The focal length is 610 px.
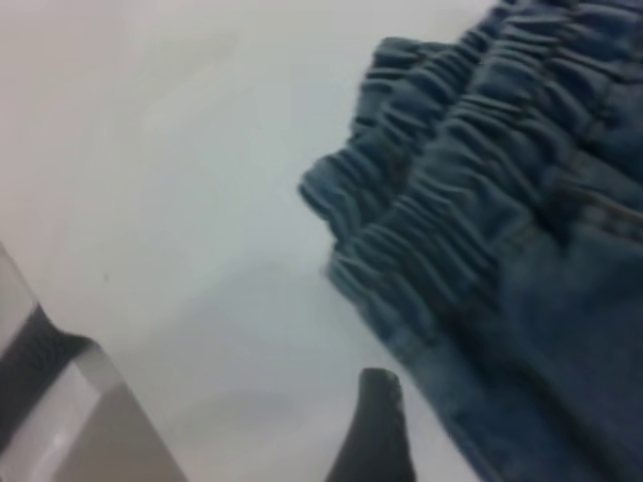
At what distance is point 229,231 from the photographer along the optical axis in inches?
12.91

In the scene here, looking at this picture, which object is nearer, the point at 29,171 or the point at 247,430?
the point at 247,430

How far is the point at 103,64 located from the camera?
427mm

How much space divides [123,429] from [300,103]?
0.680ft

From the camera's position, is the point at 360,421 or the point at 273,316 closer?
the point at 360,421

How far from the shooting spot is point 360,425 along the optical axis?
0.100 m

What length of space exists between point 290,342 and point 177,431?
0.087 meters

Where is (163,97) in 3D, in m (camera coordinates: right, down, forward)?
(-0.095, -0.092, 0.381)

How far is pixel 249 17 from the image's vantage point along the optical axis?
1.137ft

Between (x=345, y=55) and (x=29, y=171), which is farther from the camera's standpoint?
(x=29, y=171)

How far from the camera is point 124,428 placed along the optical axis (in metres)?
0.350

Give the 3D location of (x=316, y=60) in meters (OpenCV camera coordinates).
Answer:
(0.000, -0.094, 0.312)

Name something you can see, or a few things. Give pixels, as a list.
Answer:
- waistband (472, 201)

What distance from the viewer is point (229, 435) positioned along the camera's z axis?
11.91 inches

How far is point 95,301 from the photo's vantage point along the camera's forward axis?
1.260ft

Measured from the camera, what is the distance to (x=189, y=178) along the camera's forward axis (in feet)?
1.161

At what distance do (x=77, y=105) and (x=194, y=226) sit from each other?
16.2 centimetres

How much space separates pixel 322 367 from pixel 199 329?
0.082 meters
